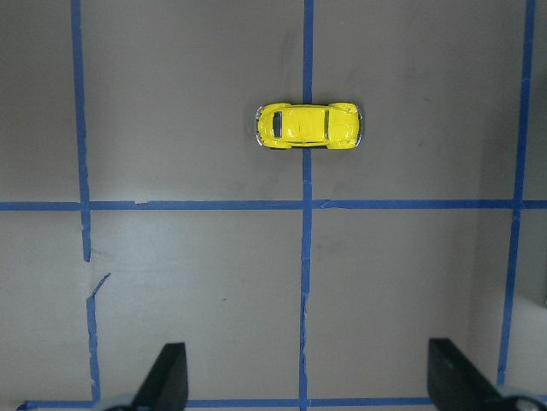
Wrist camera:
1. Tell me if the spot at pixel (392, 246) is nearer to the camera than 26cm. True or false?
false
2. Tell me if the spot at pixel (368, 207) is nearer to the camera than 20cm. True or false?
false
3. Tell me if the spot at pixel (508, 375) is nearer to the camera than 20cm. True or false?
false
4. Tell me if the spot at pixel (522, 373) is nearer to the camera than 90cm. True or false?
true
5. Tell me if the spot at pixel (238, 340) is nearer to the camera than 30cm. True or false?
false
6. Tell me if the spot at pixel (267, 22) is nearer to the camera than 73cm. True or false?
true
